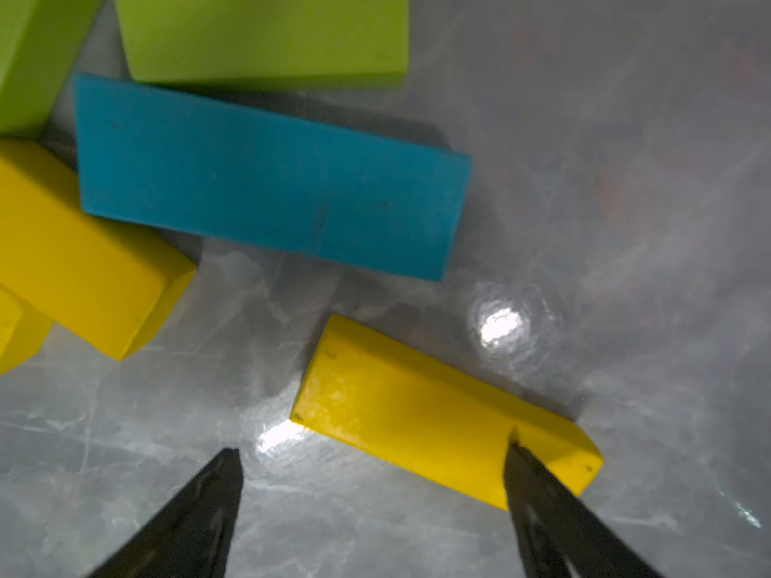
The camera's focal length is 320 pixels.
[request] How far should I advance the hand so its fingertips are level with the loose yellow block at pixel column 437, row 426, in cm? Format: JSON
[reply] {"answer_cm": 0.5}
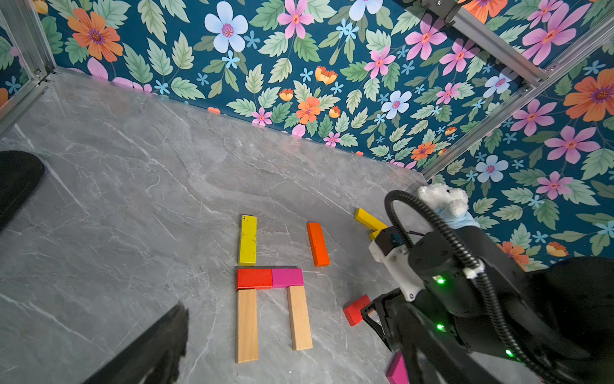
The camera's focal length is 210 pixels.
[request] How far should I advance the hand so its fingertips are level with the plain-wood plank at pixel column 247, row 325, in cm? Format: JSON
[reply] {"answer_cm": 14.0}
